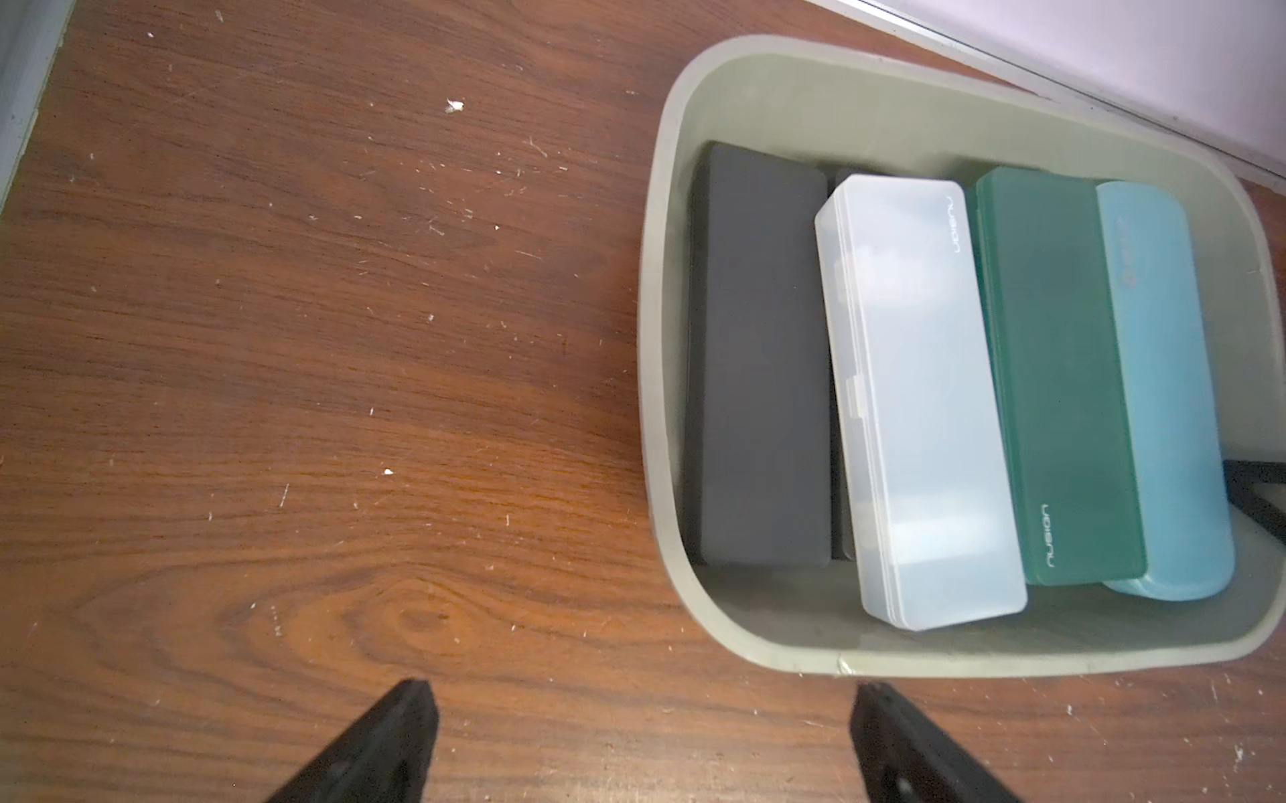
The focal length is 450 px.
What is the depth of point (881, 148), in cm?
25.0
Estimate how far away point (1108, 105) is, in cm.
37.3
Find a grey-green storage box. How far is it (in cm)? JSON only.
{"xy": [779, 96], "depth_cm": 22.2}
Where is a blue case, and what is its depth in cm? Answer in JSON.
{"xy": [1140, 213], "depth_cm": 26.9}
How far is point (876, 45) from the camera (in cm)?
32.3
